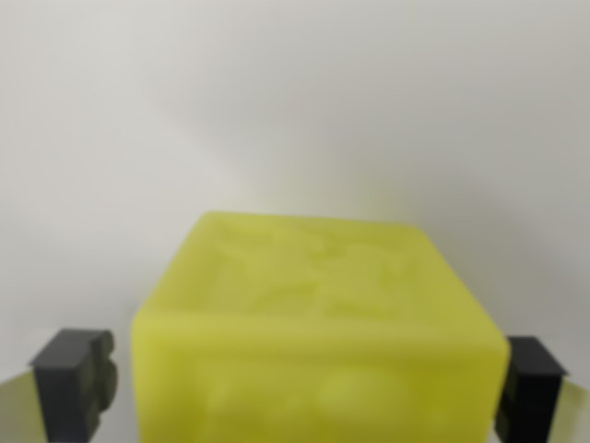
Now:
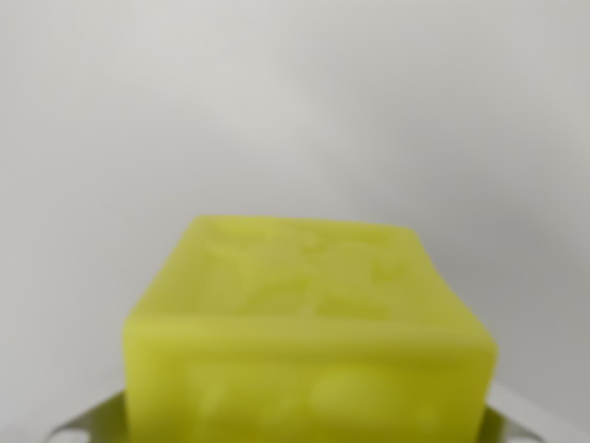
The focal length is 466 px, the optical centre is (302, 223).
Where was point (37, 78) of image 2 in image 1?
out of view
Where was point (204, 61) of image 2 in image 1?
[50, 15]
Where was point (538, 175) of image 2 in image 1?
out of view
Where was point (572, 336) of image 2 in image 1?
out of view
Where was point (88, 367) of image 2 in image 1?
out of view
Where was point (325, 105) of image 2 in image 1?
[375, 131]
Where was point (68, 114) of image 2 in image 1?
out of view
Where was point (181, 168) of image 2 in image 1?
[16, 285]
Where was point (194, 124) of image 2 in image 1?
[37, 179]
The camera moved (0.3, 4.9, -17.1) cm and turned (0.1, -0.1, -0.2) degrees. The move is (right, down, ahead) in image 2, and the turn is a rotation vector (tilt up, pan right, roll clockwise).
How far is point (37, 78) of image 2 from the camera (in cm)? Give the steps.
Match in image 1: out of view, so can't triangulate
Estimated depth ≈ 27.4 cm
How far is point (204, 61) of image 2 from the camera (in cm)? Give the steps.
Match in image 1: (50, 15)
Lens distortion: small
Without the rotation = (50, 15) rotated by (-0.1, 0.1, 0.2) degrees = (52, 15)
Parallax in x = 52 − 204 = -152 px
Pixels from centre = 52 − 302 = -250 px
Depth = (focal length × move right − pixels from centre × move ahead) / parallax = (466 × 0.3 − (-250) × (-17.1)) / (-152) = (139.8 − 4275) / (-152) = -4135.2 / (-152) = 27.2 cm
